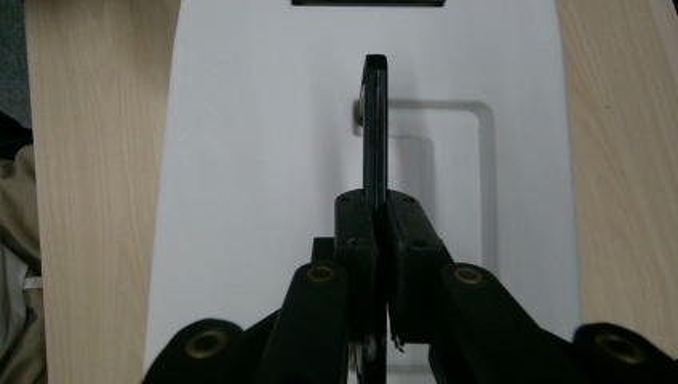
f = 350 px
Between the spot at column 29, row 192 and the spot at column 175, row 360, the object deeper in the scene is the spot at column 29, row 192.
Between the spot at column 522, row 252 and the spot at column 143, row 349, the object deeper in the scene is the spot at column 143, row 349.
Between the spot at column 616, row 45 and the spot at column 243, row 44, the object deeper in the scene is the spot at column 616, row 45.
